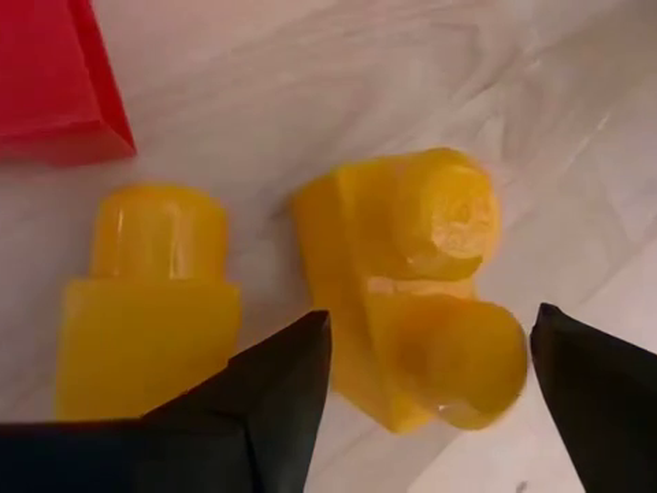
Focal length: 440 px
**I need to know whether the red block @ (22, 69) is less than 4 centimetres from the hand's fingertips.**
no

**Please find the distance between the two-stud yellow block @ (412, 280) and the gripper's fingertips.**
1.5 centimetres

